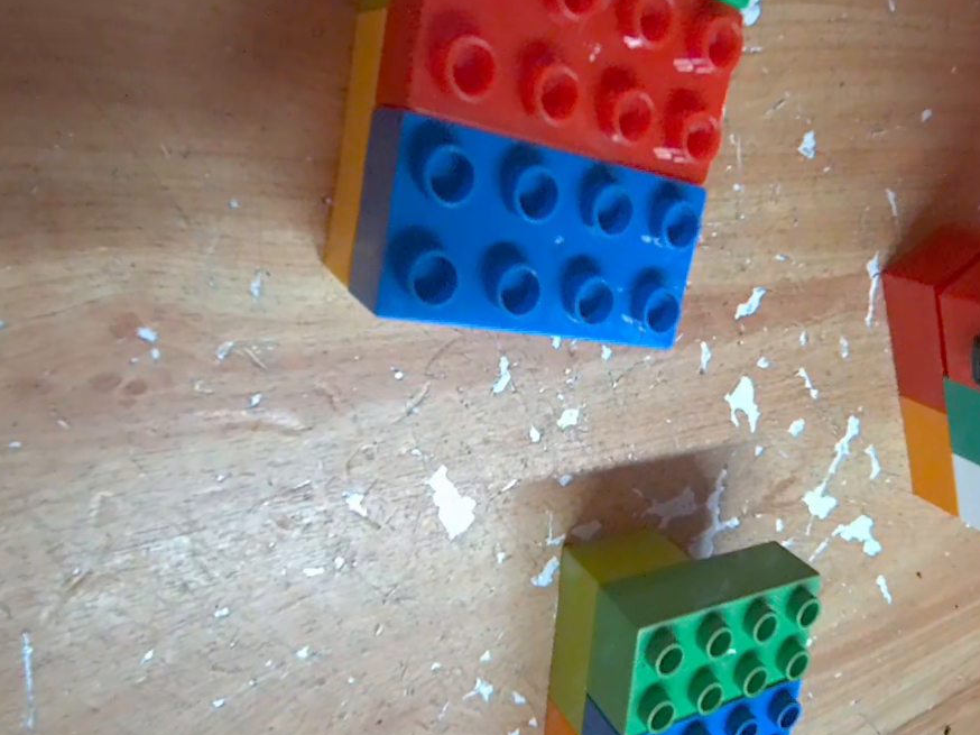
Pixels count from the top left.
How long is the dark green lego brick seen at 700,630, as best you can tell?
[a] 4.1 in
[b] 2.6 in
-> b
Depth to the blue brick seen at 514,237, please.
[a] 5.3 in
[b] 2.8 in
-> a
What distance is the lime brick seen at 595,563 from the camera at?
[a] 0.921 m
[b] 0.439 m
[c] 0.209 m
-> c
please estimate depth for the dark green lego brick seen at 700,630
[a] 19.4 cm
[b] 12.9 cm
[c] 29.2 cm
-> a
